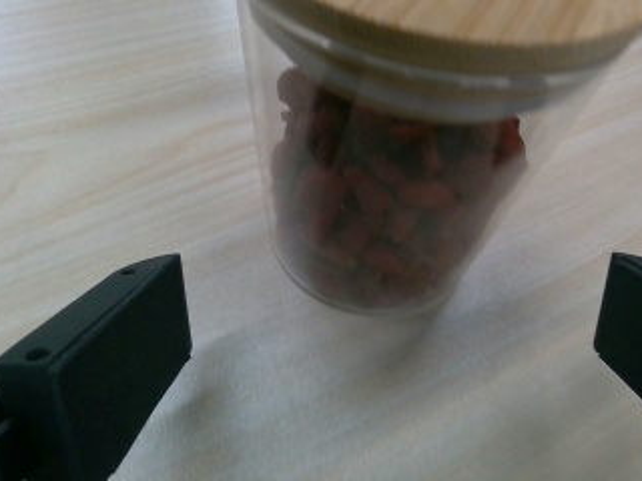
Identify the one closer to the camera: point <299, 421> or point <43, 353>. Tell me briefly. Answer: It looks like point <43, 353> is nearer.
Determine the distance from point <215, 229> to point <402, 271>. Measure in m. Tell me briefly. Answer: 0.076 meters
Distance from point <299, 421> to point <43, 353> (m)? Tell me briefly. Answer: I get 0.090 meters.
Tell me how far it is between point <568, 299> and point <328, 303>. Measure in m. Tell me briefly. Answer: Straight line: 0.090 meters.
